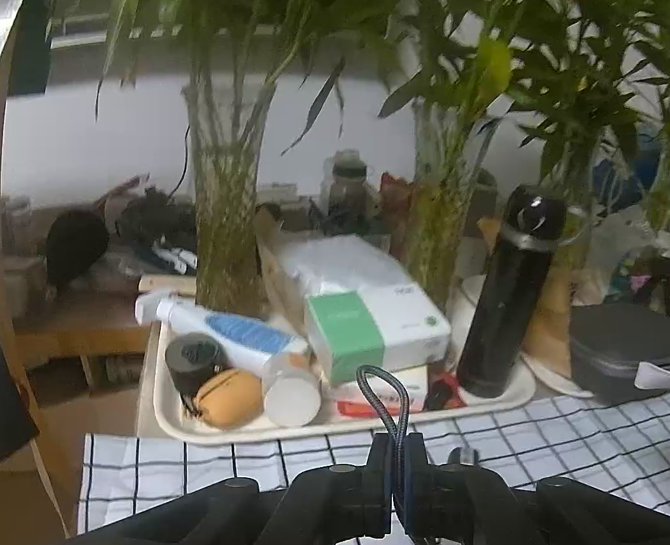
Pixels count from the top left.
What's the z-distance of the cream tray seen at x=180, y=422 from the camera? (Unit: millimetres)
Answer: approximately 423 millimetres
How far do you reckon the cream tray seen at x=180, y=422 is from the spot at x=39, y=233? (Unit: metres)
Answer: approximately 0.643 metres
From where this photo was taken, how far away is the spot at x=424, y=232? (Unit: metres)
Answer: approximately 0.569 metres
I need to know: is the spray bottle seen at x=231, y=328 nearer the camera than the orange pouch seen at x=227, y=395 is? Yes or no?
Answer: no
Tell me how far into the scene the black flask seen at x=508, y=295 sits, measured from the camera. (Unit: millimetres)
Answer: approximately 457 millimetres
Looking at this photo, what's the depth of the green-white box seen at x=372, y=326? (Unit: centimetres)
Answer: approximately 46.3 centimetres
